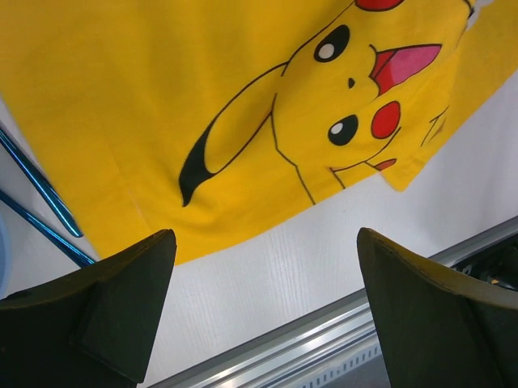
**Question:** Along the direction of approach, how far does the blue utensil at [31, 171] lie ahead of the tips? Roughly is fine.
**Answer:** 54 mm.

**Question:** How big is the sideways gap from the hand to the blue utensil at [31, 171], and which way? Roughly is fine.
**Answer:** Left 147 mm.

